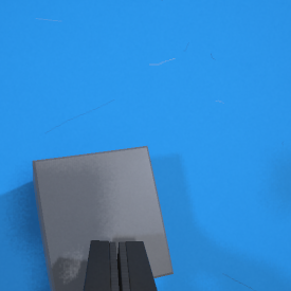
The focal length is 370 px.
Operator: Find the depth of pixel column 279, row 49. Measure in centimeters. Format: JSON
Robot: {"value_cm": 25.7}
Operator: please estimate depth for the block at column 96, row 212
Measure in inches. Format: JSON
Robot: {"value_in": 5.7}
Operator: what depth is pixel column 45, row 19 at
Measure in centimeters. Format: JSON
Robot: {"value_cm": 21.0}
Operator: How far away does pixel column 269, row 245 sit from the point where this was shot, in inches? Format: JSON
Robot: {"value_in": 8.2}
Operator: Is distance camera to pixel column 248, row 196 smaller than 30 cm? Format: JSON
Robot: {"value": true}
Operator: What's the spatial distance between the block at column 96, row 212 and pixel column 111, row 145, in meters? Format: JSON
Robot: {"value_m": 0.061}
